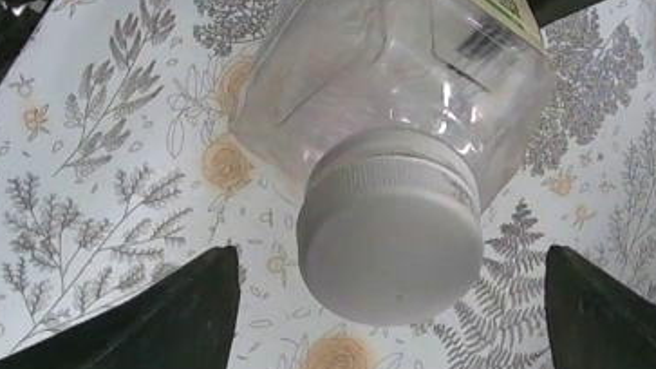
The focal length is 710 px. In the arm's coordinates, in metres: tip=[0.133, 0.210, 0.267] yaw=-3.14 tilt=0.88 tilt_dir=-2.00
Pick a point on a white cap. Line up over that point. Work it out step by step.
White cap: at (393, 228)
Where the gripper would land: (389, 263)
Error right in the image ≈ -0.001 m
Error up in the image ≈ 0.008 m
Image right, in the arm's axes = (cos(yaw), sin(yaw)) = (cos(-3.14), sin(-3.14)) = (-1.000, -0.002)
Image up, in the arm's axes = (-sin(yaw), cos(yaw)) = (0.002, -1.000)
Move = error right * image right + error up * image up = -0.001 * (-1.000, -0.002) + 0.008 * (0.002, -1.000) = (0.001, -0.008) m
Goal = tip + move = (0.133, 0.210) + (0.001, -0.008) = (0.134, 0.202) m
Length of the move = sqrt(0.001^2 + (-0.008)^2) = 0.008 m
Lined up before the move (within 0.02 m)? 0.008 < 0.02, so yes
